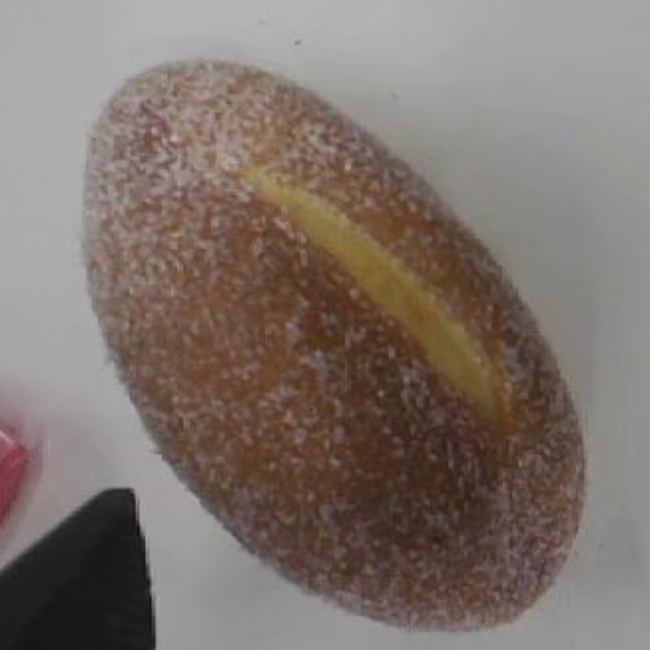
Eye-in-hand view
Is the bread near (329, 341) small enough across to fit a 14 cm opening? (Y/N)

Y

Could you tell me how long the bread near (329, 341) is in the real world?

11.3 cm

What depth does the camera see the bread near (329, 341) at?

14.2 cm

